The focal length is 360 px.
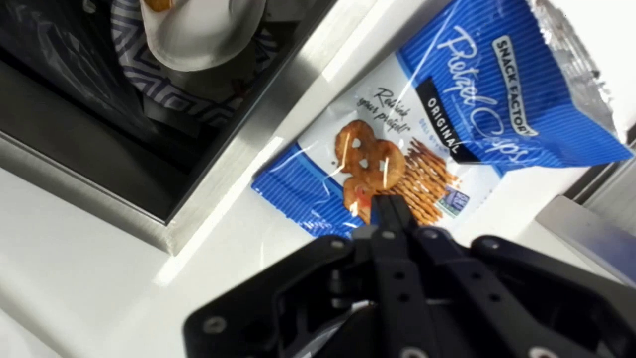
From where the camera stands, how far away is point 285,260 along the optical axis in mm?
111

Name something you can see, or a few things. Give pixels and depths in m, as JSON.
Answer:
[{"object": "packet", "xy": [452, 94], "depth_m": 0.194}]

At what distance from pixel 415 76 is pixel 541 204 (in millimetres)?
145

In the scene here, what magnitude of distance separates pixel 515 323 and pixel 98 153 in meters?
0.244

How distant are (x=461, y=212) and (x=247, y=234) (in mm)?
134

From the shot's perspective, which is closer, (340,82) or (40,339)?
(340,82)

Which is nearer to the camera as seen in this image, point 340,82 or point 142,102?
point 340,82

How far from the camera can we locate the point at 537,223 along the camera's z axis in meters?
0.264

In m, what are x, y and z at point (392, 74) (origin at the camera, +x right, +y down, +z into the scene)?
(0.038, -0.056, 0.191)

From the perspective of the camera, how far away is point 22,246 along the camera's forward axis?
0.706 feet

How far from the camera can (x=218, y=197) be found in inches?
8.62

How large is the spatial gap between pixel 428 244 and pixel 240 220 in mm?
139

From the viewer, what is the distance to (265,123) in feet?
0.674

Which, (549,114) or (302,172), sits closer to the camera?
(549,114)

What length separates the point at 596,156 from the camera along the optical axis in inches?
7.28

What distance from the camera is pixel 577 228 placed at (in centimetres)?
23.4

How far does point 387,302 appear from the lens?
0.086 m

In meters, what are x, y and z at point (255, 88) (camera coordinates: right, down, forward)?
(-0.041, -0.058, 0.230)
